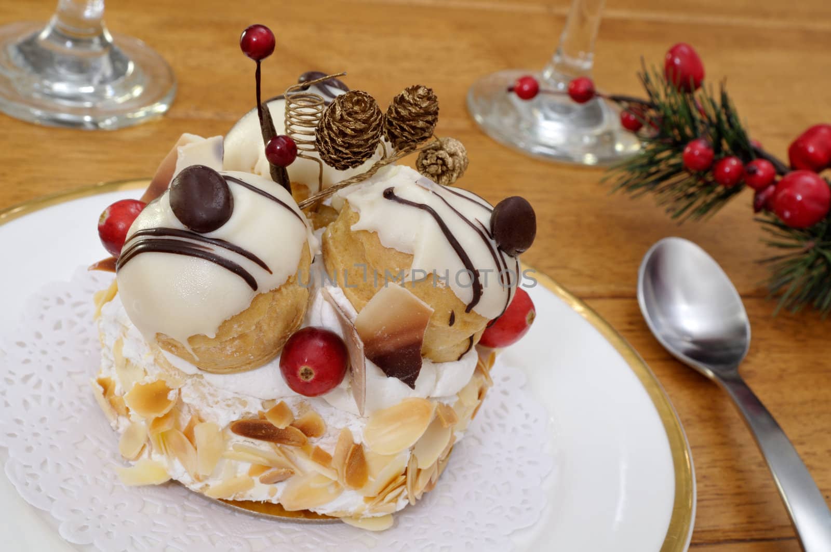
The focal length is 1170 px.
The dessert cake appears at a camera distance of 0.268 m.
Of the surface at [650, 392] and the wine glass foot at pixel [550, 121], the camera is closer to the surface at [650, 392].
Looking through the camera, the red cranberry at pixel [313, 361] is about 0.254 m away.
The Euclidean distance from the dessert cake at pixel [308, 304] to the spoon bowl at pixel [692, 306] measures 0.160 m.
From the viewpoint of this photo, the spoon bowl at pixel [692, 306] is 0.380 m away.
Relative to the surface at [95, 69], the surface at [787, 96] is further back by 0.134 m.
The vector from the wine glass foot at pixel [550, 121] to the red cranberry at pixel [313, 361] has a length of 0.252 m.
